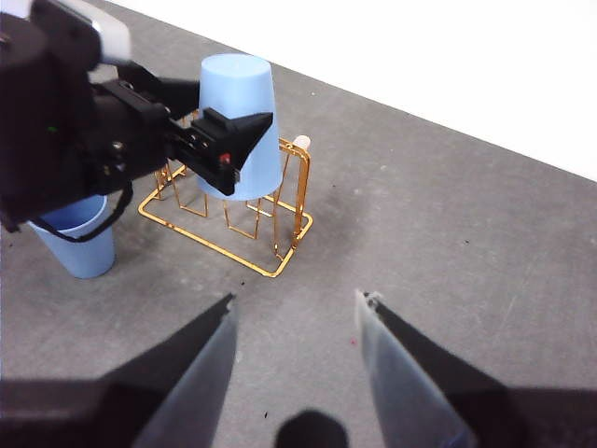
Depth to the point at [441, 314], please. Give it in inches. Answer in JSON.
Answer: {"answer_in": 21.7}
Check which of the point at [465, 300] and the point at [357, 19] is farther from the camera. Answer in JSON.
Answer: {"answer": "point at [357, 19]"}
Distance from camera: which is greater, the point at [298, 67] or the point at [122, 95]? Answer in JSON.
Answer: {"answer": "point at [298, 67]"}
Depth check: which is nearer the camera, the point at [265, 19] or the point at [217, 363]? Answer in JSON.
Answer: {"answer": "point at [217, 363]"}
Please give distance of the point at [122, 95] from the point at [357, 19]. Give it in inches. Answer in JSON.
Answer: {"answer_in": 24.2}
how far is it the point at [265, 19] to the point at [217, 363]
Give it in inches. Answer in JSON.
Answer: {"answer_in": 34.6}
